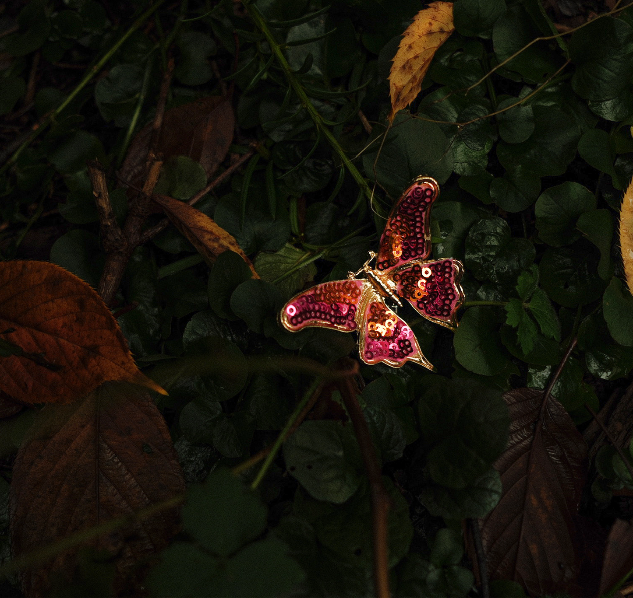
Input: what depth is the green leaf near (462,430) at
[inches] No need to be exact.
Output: 8 inches
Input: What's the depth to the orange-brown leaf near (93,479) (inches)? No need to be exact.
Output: 9 inches
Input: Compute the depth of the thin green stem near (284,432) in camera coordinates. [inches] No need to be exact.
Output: 9 inches
